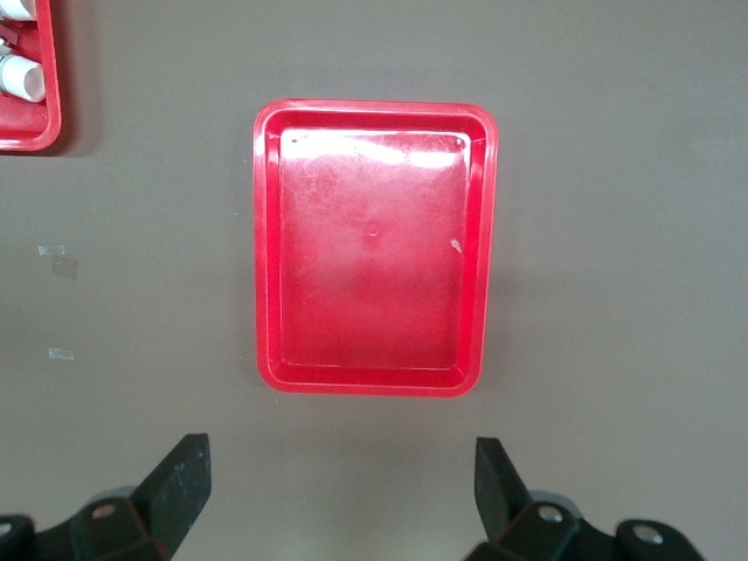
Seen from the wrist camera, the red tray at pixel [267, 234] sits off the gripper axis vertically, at 7.3 cm up.
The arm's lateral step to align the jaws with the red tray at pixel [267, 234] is 10.9 cm to the left.
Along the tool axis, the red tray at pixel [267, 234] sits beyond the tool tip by 35.4 cm.
